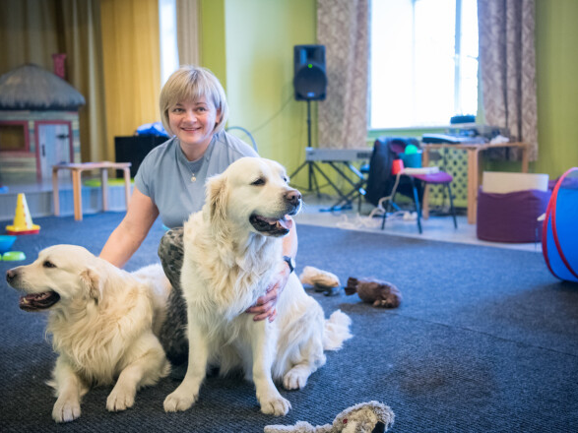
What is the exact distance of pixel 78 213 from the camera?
17.9ft

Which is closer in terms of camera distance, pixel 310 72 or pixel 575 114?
pixel 575 114

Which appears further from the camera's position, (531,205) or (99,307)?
(531,205)

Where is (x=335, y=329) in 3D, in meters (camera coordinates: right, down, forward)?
(0.18, 0.43, 2.06)

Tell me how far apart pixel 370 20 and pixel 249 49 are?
149 centimetres

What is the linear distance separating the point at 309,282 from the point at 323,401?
4.31ft

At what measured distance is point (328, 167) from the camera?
7.00 metres

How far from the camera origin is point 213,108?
1856 mm

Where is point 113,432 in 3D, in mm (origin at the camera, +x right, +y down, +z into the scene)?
(-450, 554, 1385)

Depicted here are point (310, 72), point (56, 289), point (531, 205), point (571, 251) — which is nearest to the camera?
point (56, 289)

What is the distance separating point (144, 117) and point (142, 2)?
5.26 feet

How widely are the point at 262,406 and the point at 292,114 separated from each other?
5.92 meters

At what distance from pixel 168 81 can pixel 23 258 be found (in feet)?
7.49

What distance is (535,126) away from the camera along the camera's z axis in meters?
4.97

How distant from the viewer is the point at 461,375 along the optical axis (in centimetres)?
173

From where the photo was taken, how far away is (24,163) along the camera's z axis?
7.25 meters

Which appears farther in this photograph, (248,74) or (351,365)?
(248,74)

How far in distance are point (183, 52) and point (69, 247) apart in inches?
223

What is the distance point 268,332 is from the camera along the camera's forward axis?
1547mm

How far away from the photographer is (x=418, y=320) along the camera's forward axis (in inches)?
90.6

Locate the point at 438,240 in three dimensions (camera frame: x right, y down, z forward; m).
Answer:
(1.15, 0.19, 4.17)

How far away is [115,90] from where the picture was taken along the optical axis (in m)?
8.15

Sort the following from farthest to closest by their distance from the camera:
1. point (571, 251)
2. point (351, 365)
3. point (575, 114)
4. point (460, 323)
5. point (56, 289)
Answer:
point (575, 114), point (571, 251), point (460, 323), point (351, 365), point (56, 289)
